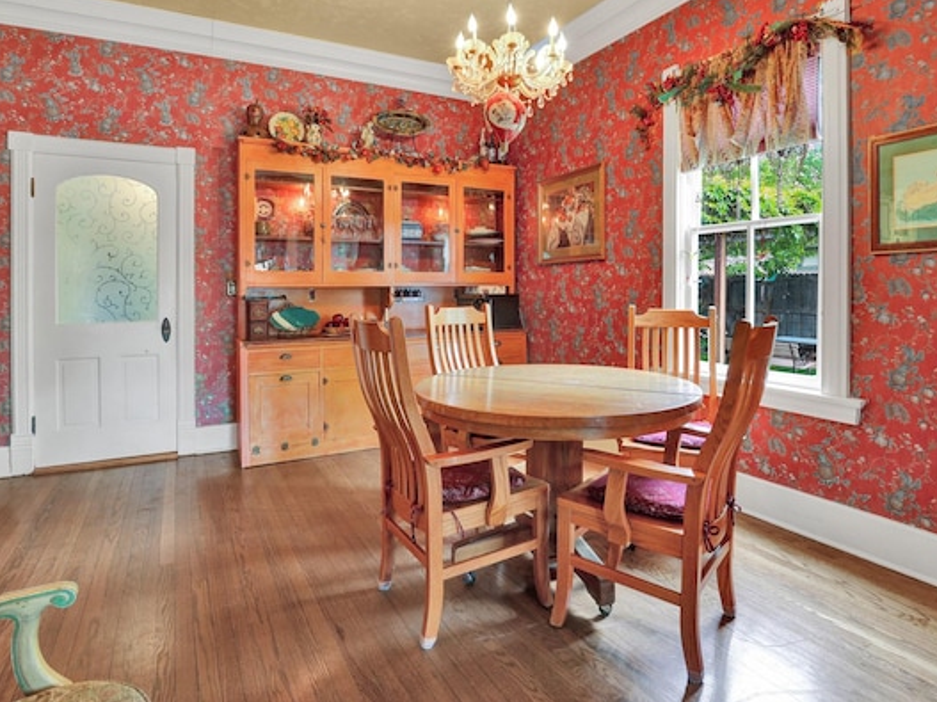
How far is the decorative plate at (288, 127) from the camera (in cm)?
427.0
